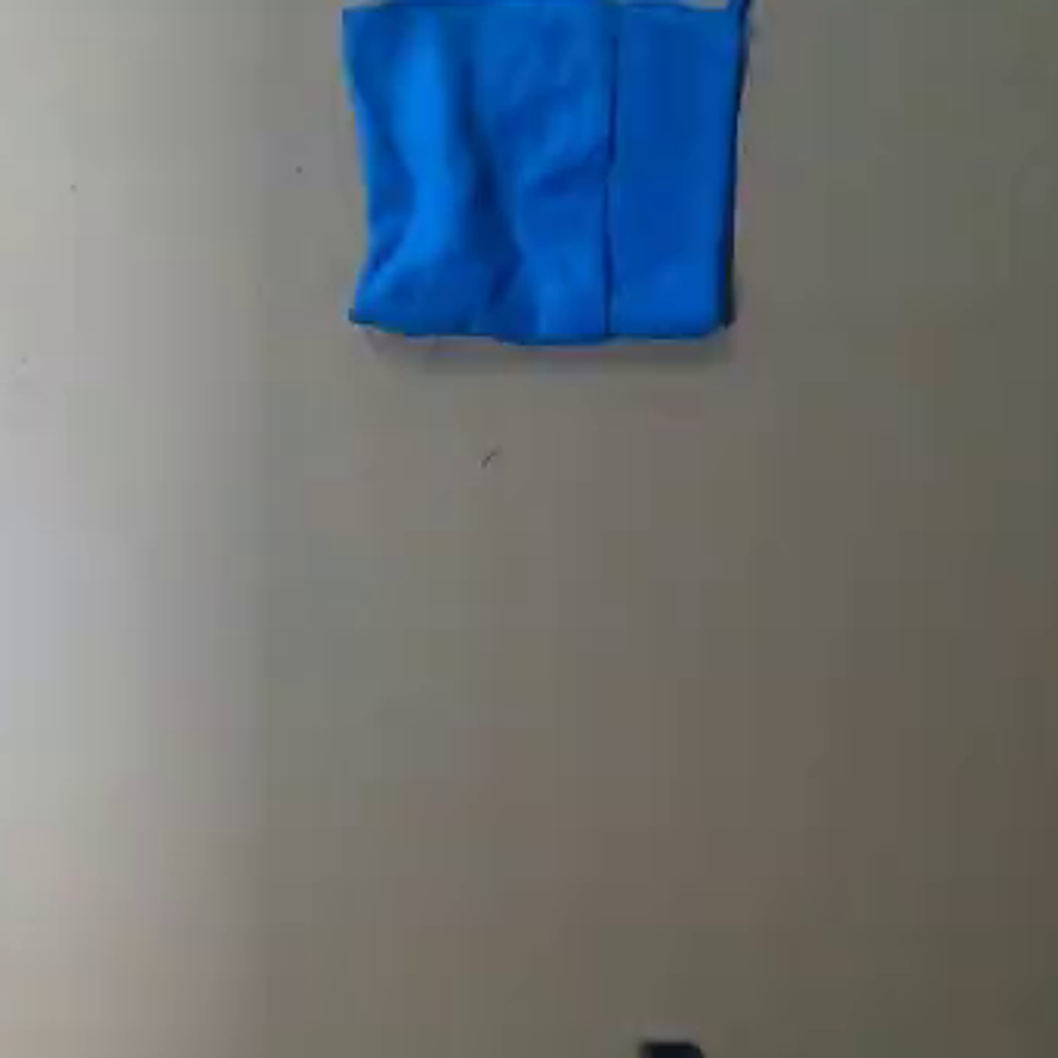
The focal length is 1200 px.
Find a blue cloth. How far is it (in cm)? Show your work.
Pixel: (550, 134)
Edge pixels: (358, 127), (734, 118)
Size in pixels = sqrt((734 - 358)^2 + (127 - 118)^2) = 376 px
Physical size: about 16.7 cm
Distance = focal length * physical size / size in pixels = 1200 * 16.7 / 376 = 53.3 cm
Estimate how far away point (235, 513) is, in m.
0.580
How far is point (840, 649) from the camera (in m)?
0.589
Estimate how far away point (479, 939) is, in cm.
63.1
